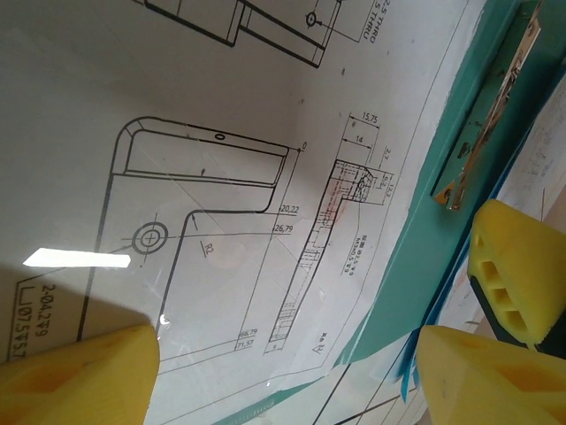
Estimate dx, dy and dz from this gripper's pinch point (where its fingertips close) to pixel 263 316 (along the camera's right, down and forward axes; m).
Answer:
(-0.008, 0.002, 0.032)

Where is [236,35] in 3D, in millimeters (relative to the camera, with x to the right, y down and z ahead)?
(-9, -38, 73)

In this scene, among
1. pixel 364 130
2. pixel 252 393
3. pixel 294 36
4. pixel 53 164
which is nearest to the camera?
pixel 53 164

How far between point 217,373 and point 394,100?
0.374 feet

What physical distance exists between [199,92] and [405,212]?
0.417ft

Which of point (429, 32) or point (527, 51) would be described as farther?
point (527, 51)

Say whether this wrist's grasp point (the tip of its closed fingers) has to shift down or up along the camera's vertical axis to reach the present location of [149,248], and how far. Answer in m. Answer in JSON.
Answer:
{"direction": "up", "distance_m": 0.026}

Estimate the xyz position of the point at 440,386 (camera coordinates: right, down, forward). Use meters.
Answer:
(0.038, 0.041, 0.082)

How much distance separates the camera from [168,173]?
76mm

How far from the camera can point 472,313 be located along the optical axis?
0.483 metres

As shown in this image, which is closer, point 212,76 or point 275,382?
point 212,76

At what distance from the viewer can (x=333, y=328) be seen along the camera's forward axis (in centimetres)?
17.3

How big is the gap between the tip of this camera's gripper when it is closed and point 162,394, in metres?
0.045

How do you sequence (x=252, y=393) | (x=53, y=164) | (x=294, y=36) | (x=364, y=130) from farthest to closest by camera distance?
1. (x=252, y=393)
2. (x=364, y=130)
3. (x=294, y=36)
4. (x=53, y=164)

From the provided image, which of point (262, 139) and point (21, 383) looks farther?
point (262, 139)

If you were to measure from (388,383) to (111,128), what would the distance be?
0.328 m

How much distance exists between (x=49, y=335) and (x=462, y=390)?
0.088 metres

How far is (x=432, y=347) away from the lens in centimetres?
8.6

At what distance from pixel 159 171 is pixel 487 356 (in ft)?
0.260

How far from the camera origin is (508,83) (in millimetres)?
162

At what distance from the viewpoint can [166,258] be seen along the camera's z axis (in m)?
0.086

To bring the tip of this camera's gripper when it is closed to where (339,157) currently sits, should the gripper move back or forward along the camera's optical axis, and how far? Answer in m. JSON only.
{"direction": "forward", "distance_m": 0.022}

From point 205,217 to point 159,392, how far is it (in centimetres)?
5.9

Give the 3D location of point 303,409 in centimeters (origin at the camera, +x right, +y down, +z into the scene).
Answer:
(1.3, 11.0, 19.7)

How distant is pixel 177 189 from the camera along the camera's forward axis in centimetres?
8.0

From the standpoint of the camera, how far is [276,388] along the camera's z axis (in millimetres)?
159

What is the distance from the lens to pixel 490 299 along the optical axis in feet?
0.547
